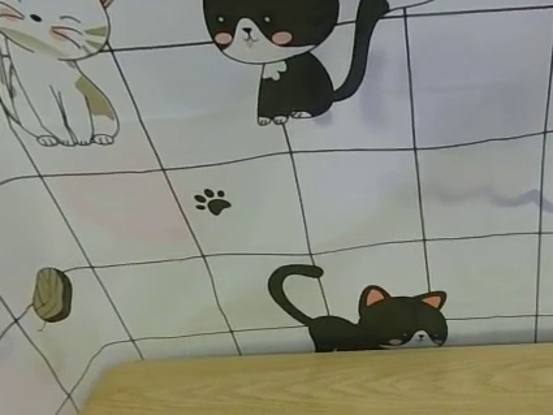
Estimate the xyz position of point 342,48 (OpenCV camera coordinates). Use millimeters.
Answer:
(59, -145, 549)

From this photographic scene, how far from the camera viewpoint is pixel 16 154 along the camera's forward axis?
63.1 cm

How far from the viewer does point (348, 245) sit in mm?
648

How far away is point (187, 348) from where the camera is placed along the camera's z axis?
0.76 metres

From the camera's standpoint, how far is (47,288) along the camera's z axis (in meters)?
0.68

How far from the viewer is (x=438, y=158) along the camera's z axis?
22.61 inches

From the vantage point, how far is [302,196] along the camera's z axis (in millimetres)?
628

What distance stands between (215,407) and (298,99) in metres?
0.36

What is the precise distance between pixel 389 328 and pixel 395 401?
0.363ft

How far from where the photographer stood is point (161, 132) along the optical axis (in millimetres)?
600

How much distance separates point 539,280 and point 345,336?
23.7 cm

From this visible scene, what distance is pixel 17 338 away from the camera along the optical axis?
2.058 feet

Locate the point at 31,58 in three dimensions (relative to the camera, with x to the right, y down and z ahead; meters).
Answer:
(-0.189, -0.127, 0.582)

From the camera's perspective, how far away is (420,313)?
68.0cm

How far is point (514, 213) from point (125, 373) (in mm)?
497

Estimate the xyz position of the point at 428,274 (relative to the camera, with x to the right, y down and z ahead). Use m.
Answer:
(0.164, 0.078, 0.653)
